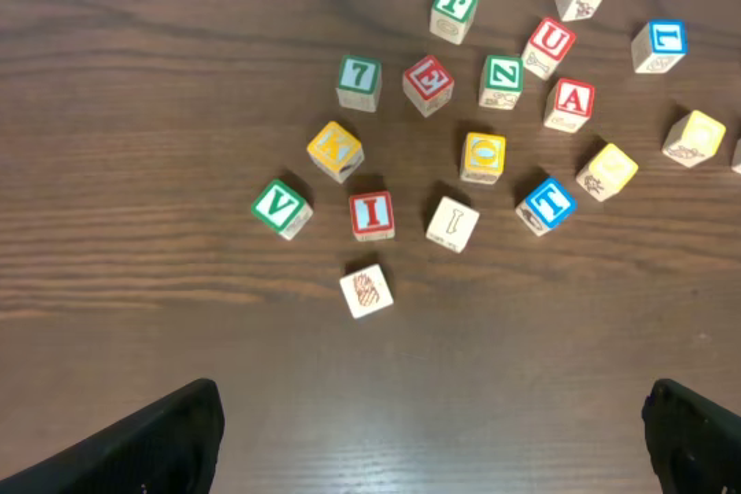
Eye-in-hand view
(1) Does the block at column 336, row 153 surpass 70mm in width? Yes or no?
Solution: no
(2) What distance separates the cube at column 456, row 218 from the camera? Measure in millimeters. Number only.
Solution: 332
(3) how wide the cube at column 456, row 218 is? Measure in millimeters. Number only.
Solution: 32
(4) How far away does the block at column 336, row 153 sit from the point where this was shot? Measure in millimeters. Number only.
Solution: 334
